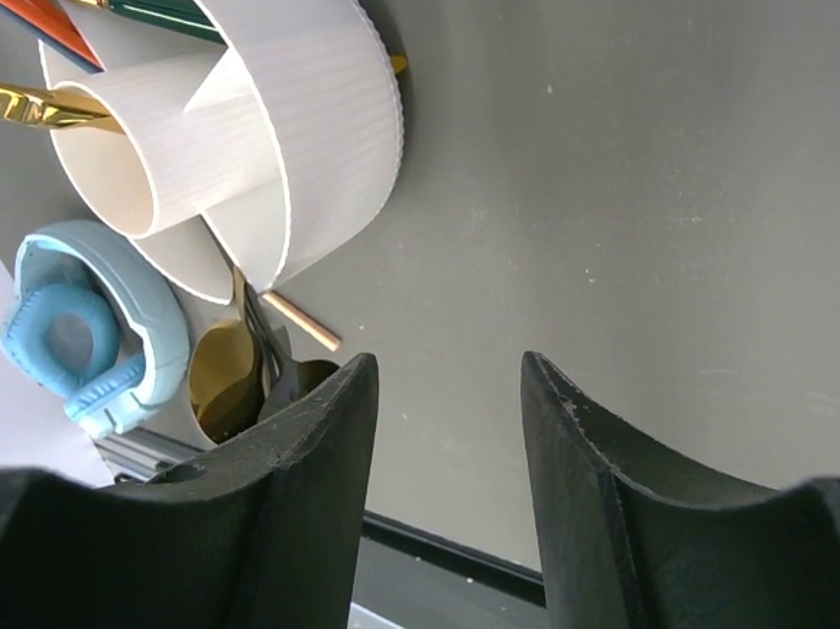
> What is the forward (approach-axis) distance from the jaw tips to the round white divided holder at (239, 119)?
11.8 cm
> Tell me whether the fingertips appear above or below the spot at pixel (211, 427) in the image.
above
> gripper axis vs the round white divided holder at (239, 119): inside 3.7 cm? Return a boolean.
false
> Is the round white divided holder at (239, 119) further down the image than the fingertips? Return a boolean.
false
